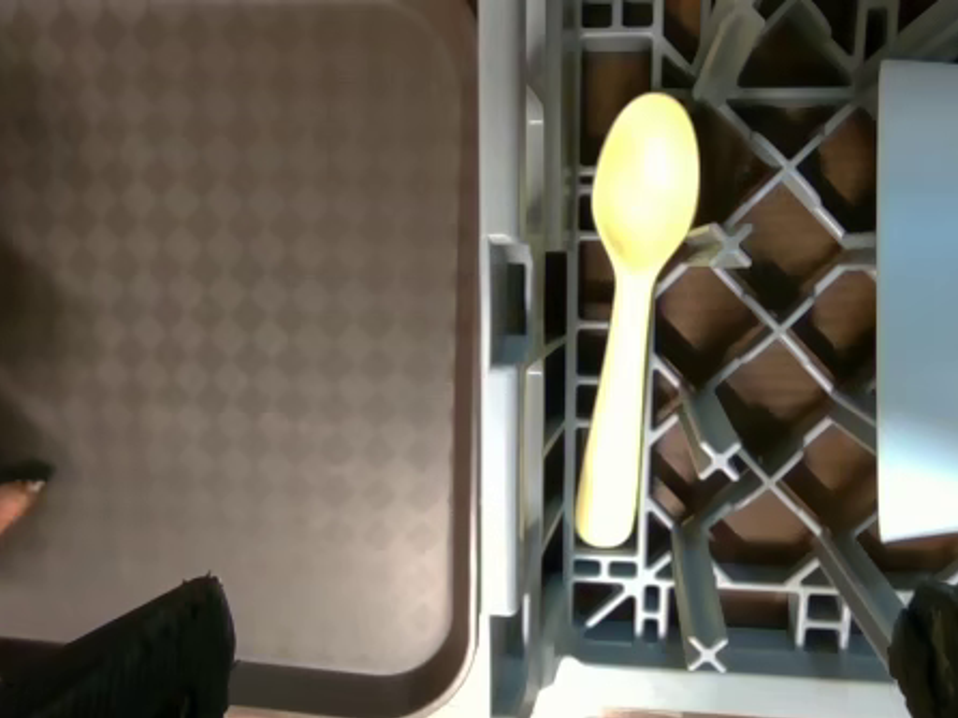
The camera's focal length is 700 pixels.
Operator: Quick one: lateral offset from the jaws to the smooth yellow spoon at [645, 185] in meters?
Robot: right by 0.026
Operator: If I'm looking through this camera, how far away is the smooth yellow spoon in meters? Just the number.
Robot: 0.212
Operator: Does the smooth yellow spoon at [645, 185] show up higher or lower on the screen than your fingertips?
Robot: higher
